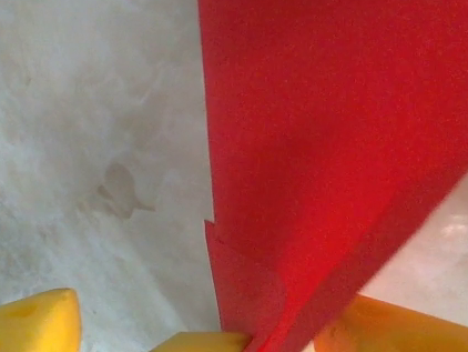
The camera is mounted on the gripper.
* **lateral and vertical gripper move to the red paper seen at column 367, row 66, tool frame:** Right by 3.6 centimeters / up by 4.8 centimeters
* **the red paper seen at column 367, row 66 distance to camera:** 9.1 centimeters
